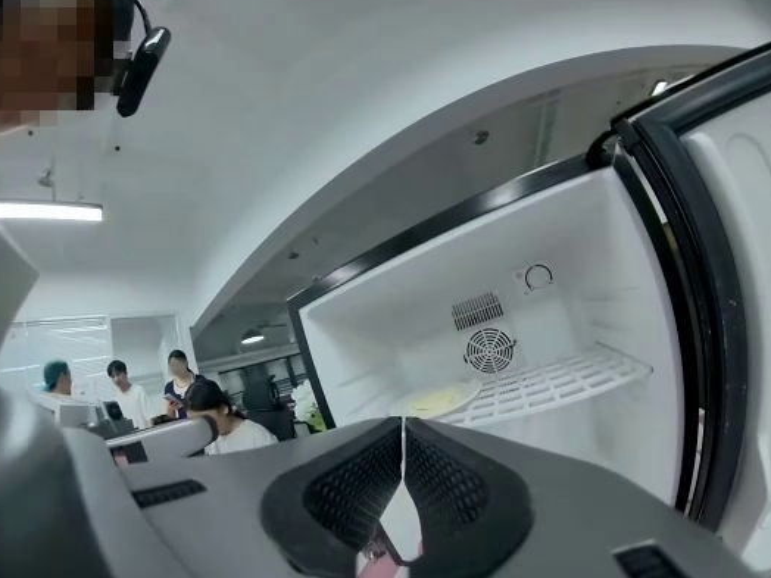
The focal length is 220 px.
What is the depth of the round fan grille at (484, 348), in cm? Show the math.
True span ~ 8.3 cm
Opposite edges: (468, 340), (510, 361)
Span in pixels = sqrt((510 - 468)**2 + (361 - 340)**2) = 47 px
Distance = focal length * true span / span in pixels = 220 * 8.3 / 47 = 38.9 cm
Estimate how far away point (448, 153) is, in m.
2.272
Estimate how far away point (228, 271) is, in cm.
177.6
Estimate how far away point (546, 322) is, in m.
0.341
